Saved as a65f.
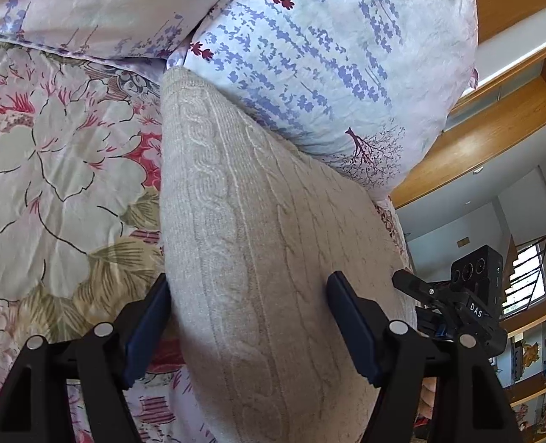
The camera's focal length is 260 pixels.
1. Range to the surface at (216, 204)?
0.105 m.
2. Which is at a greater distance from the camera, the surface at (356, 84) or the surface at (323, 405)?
The surface at (356, 84).
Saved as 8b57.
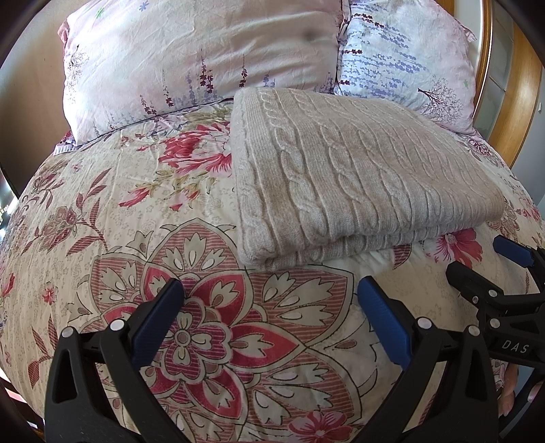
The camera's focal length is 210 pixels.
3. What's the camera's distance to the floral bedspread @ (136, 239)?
0.134 m.
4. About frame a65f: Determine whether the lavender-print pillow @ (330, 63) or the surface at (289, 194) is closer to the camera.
The surface at (289, 194).
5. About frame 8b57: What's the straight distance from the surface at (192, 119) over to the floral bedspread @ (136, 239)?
0.196 m.
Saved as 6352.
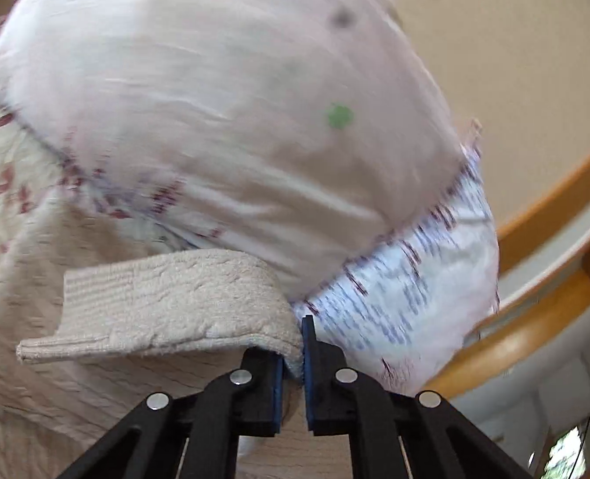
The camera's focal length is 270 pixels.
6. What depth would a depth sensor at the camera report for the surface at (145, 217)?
0.216 m.
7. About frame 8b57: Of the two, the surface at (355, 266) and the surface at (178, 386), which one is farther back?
The surface at (355, 266).
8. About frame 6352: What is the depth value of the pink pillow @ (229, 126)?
0.169 m.
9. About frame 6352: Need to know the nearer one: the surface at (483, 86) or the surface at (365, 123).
The surface at (365, 123).
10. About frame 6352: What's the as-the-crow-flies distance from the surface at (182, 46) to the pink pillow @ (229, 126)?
0.068 m.
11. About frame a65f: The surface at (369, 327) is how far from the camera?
0.082 m.
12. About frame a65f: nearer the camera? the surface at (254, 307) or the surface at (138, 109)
The surface at (254, 307).
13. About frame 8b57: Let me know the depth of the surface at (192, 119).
0.252 m.
